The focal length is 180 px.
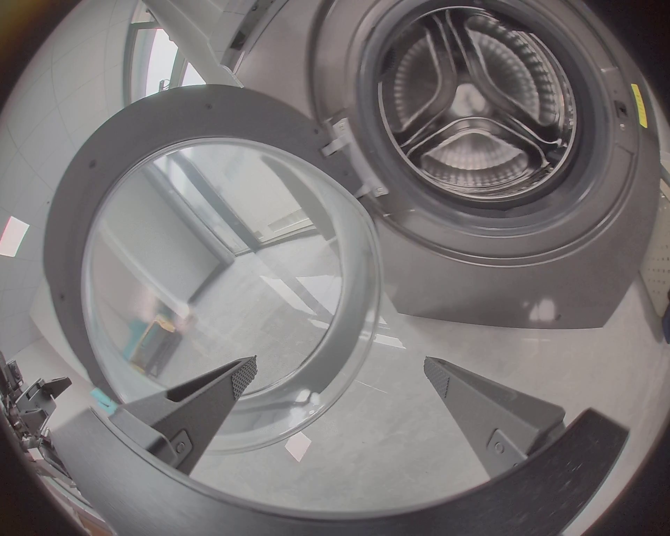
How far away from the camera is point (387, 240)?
0.349m

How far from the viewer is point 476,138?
0.322m

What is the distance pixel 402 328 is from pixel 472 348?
21.2cm

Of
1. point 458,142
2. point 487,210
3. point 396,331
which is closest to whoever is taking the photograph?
point 487,210

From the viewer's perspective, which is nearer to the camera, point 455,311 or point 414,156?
point 455,311

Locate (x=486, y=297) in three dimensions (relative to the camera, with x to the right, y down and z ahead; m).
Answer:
(0.315, 0.063, 0.310)

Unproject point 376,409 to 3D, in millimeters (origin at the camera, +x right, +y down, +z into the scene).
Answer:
(106, 371, 394)

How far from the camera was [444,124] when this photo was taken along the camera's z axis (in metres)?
0.340

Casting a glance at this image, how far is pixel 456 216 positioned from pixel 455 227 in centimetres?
1.8

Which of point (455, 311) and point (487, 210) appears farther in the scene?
point (455, 311)

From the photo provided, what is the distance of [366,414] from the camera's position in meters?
0.397

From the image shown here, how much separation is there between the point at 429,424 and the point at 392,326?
30.8 cm

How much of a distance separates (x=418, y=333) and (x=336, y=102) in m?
0.565

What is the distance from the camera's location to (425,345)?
450 mm

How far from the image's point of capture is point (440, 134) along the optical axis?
364 mm

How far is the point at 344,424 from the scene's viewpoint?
1.319ft

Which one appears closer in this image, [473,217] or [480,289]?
[473,217]

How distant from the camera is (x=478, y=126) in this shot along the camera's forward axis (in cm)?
29.5

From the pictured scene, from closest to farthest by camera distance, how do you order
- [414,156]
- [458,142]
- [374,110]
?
[374,110], [458,142], [414,156]

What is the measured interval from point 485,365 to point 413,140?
606mm

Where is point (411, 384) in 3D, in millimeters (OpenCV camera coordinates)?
(195, 299, 398)

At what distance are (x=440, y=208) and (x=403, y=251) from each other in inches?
4.56

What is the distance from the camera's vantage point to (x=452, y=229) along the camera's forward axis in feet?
0.848
